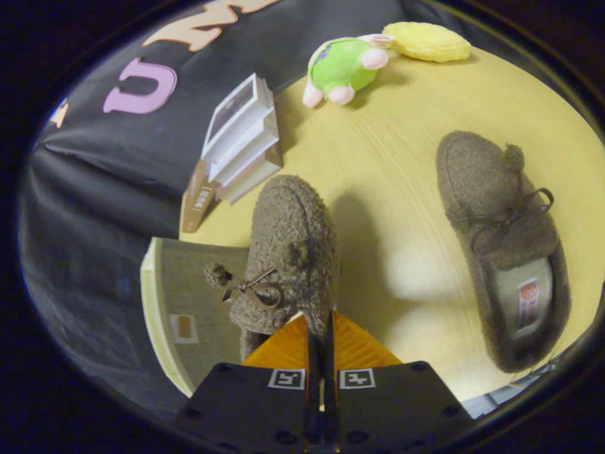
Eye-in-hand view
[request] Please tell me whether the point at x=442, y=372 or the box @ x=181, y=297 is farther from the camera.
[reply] the box @ x=181, y=297
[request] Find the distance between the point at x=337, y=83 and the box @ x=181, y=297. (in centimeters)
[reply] 40.2 centimeters
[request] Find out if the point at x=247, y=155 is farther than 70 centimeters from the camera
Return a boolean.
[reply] false
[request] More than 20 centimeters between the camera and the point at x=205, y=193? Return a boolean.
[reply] true
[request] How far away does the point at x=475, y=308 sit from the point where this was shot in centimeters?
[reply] 13.0 centimeters
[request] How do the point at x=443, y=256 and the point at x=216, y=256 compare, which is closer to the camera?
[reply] the point at x=443, y=256
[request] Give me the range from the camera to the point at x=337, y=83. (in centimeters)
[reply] 23.9 centimeters
